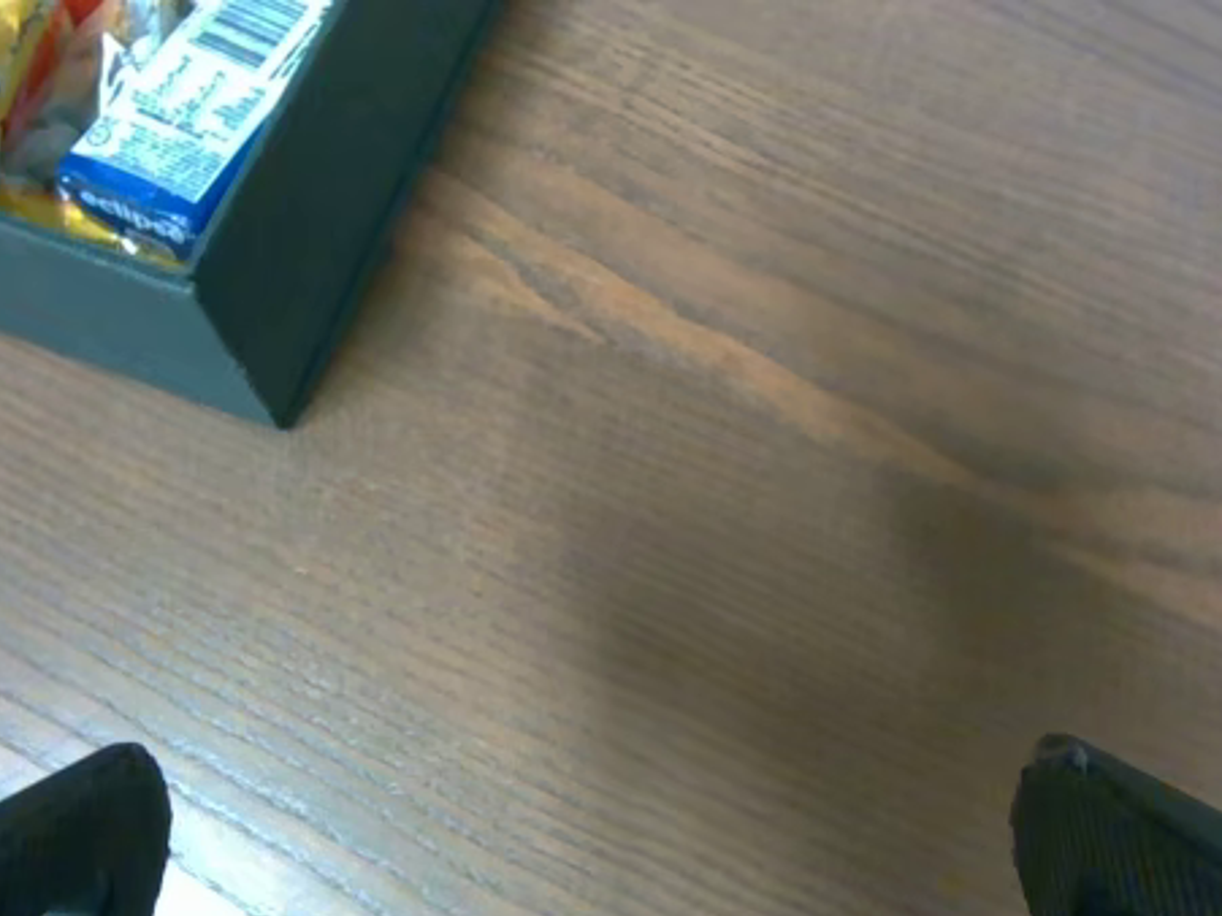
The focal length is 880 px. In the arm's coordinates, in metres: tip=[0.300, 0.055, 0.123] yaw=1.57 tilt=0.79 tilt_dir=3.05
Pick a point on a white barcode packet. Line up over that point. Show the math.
White barcode packet: pixel (153, 161)
Where the gripper would land: (535, 809)
Gap right in the picture ≈ -0.090 m
Gap up in the picture ≈ 0.131 m
Picture right, in the arm's axes = (cos(yaw), sin(yaw)) = (cos(1.57), sin(1.57)) = (0.001, 1.000)
Picture up, in the arm's axes = (-sin(yaw), cos(yaw)) = (-1.000, 0.001)
Move = gap right × picture right + gap up × picture up = -0.090 × (0.001, 1.000) + 0.131 × (-1.000, 0.001) = (-0.131, -0.090) m
New position = tip + move = (0.300, 0.055) + (-0.131, -0.090) = (0.169, -0.035) m
Distance to move = √((-0.131)² + (-0.090)²) = 0.159 m
Lined up before the move (within 0.02 m)? 0.159 ≥ 0.02, so no
